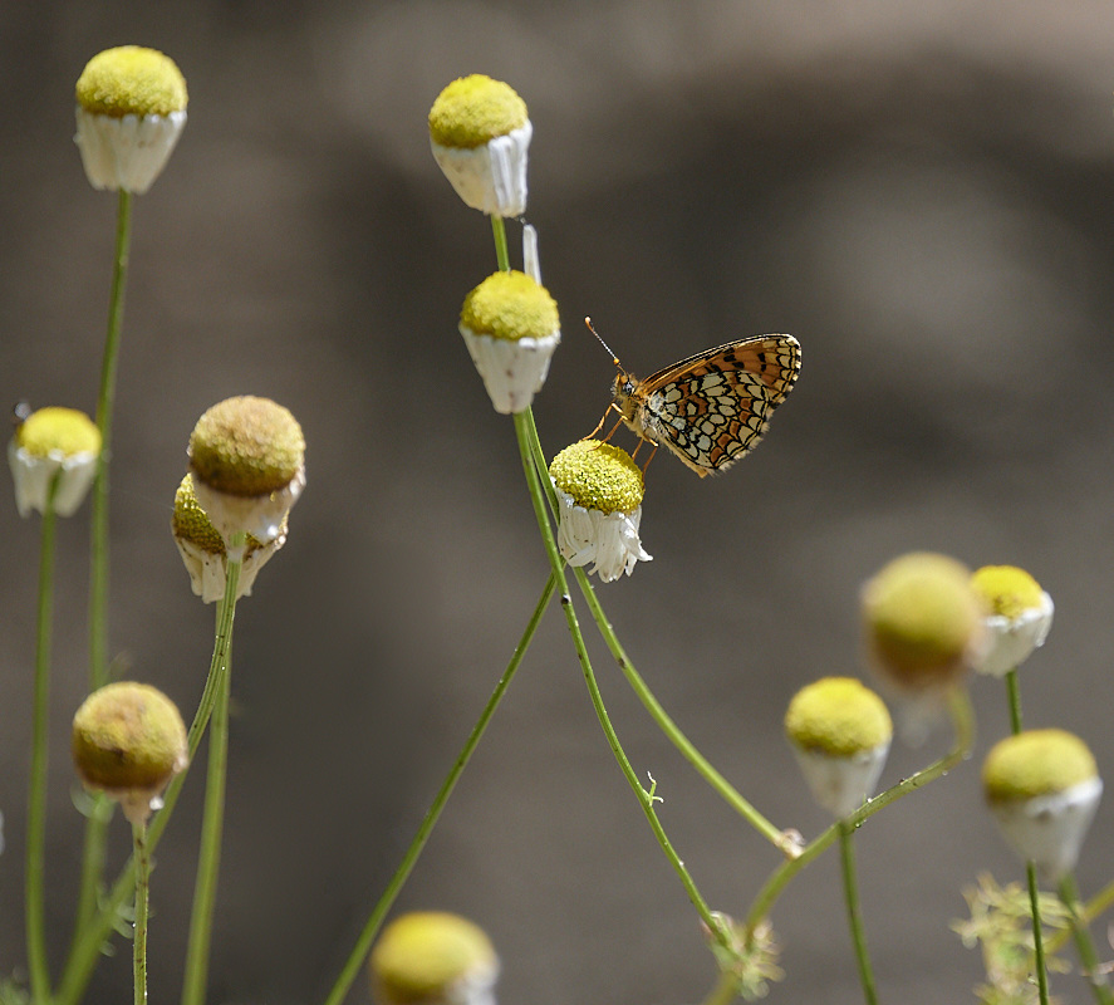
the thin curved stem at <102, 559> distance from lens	15.8 centimetres
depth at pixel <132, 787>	13.0 centimetres
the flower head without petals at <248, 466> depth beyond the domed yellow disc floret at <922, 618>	2.6 centimetres
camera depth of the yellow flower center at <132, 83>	15.0 centimetres
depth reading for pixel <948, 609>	11.2 centimetres
